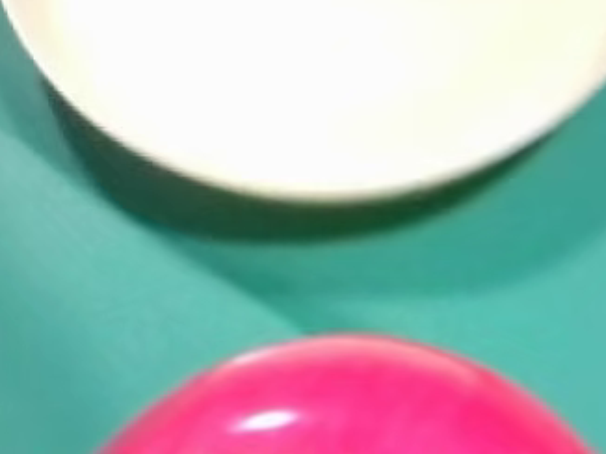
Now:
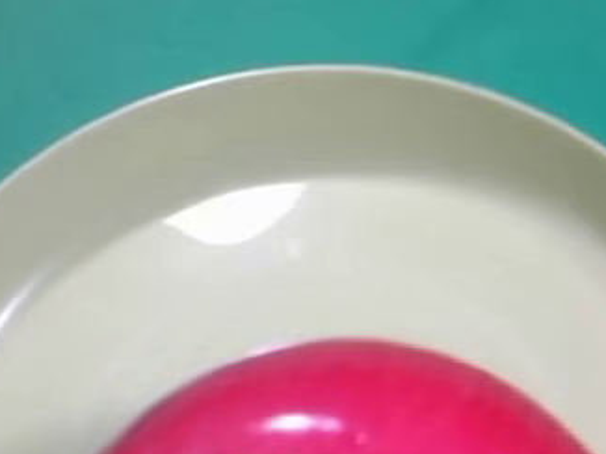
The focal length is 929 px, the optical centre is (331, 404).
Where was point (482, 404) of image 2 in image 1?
moved
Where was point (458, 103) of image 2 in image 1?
out of view
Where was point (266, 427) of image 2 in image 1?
moved
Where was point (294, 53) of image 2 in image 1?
out of view
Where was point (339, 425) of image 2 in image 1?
moved
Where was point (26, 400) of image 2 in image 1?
out of view
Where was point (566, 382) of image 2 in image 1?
out of view
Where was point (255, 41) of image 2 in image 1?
out of view
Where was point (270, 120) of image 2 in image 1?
out of view
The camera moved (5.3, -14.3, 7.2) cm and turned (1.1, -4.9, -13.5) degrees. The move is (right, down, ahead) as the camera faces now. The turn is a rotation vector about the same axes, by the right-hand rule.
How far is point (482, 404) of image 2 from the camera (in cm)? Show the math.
Same point in image 1: it moved, so can't triangulate
Estimated depth ≈ 9.1 cm
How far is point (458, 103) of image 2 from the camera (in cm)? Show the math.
Same point in image 1: out of view, so can't triangulate
Estimated depth ≈ 19.6 cm
